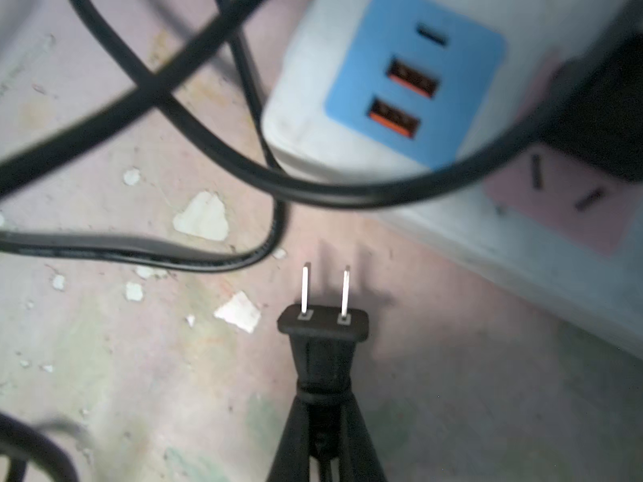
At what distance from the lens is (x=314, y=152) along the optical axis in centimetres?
7.2

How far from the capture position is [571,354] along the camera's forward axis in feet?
0.302

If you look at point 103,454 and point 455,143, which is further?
point 103,454

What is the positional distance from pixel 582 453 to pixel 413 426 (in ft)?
0.185

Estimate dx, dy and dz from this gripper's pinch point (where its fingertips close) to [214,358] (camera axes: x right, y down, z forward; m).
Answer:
(-0.038, -0.012, 0.005)

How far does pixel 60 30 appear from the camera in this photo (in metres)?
0.105

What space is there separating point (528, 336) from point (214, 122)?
131mm

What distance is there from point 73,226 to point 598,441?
0.201 m

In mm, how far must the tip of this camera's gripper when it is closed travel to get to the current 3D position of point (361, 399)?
16

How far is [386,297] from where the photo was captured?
96mm

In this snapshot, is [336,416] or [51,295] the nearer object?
[336,416]

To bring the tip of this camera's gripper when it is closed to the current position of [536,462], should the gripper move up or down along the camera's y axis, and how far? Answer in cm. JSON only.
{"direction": "down", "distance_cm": 1.7}

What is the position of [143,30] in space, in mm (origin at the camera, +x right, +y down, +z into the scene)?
(-68, -75, 103)

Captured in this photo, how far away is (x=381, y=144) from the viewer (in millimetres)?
71

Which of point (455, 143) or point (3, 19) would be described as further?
point (3, 19)

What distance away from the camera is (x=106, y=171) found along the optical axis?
102mm

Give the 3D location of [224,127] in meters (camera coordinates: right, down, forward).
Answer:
(-0.036, -0.039, 0.101)

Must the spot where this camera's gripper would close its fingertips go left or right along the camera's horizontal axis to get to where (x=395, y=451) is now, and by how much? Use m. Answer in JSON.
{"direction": "right", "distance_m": 0.028}

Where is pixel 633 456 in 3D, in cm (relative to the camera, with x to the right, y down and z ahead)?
(10.4, 6.7, 9.0)

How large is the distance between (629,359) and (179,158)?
6.66 inches

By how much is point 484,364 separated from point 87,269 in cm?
14.9

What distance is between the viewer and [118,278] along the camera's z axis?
10.2 cm

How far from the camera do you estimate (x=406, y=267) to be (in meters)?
0.095

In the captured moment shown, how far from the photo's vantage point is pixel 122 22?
0.341 ft

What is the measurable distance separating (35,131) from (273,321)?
116 mm
